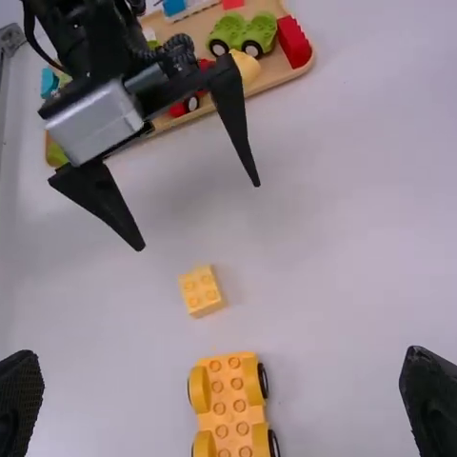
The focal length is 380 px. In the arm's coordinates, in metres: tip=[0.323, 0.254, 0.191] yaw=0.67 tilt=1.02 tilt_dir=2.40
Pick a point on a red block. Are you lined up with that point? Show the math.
Red block: pixel (294, 43)
Spot straight below the gripper: (297, 428)
Error right in the image ≈ 0.047 m
Error up in the image ≈ 0.405 m
Image right, in the arm's axes = (cos(yaw), sin(yaw)) = (cos(0.67), sin(0.67)) = (0.784, 0.621)
Image up, in the arm's axes = (-sin(yaw), cos(yaw)) = (-0.621, 0.784)
Move = error right × image right + error up × image up = 0.047 × (0.784, 0.621) + 0.405 × (-0.621, 0.784) = (-0.215, 0.347) m
New position = tip + move = (0.323, 0.254) + (-0.215, 0.347) = (0.108, 0.601) m
Length of the move = √((-0.215)² + 0.347²) = 0.408 m
Lined up (within 0.02 m)? 0.408 ≥ 0.02, so no
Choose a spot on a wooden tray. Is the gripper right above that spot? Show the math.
Wooden tray: pixel (287, 78)
Spot straight below the gripper: (297, 428)
Error right in the image ≈ 0.031 m (measured parallel to the ground, though from here the point appears left of the landing spot)
Error up in the image ≈ 0.379 m
Image right, in the arm's axes = (cos(yaw), sin(yaw)) = (cos(0.67), sin(0.67)) = (0.784, 0.621)
Image up, in the arm's axes = (-sin(yaw), cos(yaw)) = (-0.621, 0.784)
Move = error right × image right + error up × image up = 0.031 × (0.784, 0.621) + 0.379 × (-0.621, 0.784) = (-0.211, 0.316) m
New position = tip + move = (0.323, 0.254) + (-0.211, 0.316) = (0.112, 0.570) m
Length of the move = √((-0.211)² + 0.316²) = 0.380 m
Lined up (within 0.02 m)? 0.380 ≥ 0.02, so no
